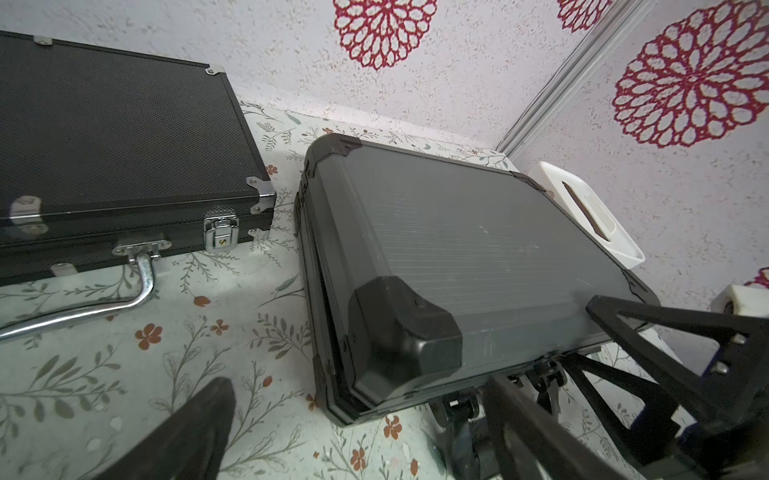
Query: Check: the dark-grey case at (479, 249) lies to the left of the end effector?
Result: no
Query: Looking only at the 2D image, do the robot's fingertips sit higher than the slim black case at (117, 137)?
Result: no
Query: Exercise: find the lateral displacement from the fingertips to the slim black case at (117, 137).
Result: 193mm left
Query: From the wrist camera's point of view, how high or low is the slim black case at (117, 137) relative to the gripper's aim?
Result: 60mm up
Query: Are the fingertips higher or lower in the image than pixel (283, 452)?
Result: higher
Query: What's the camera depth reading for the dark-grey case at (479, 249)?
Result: about 199mm
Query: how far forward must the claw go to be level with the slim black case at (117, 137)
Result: about 157mm
